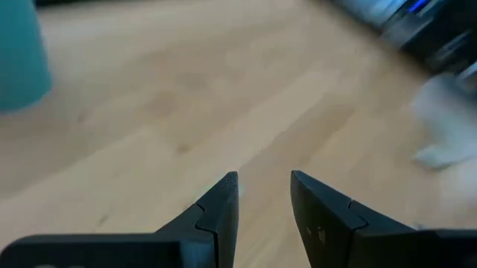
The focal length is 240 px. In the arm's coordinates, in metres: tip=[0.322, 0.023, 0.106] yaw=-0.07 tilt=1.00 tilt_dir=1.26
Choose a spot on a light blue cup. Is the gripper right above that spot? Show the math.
Light blue cup: at (25, 78)
Spot straight below the gripper: (203, 237)
Error right in the image ~ -0.168 m
Error up in the image ~ 0.111 m
Image right, in the arm's axes = (cos(yaw), sin(yaw)) = (cos(-0.07), sin(-0.07)) = (0.998, -0.070)
Image up, in the arm's axes = (-sin(yaw), cos(yaw)) = (0.070, 0.998)
Move = error right * image right + error up * image up = -0.168 * (0.998, -0.070) + 0.111 * (0.070, 0.998) = (-0.160, 0.123) m
Target = tip + move = (0.322, 0.023) + (-0.160, 0.123) = (0.162, 0.146) m
Length of the move = sqrt((-0.160)**2 + 0.123**2) = 0.202 m
Lined up (within 0.02 m)? 0.202 >= 0.02, so no
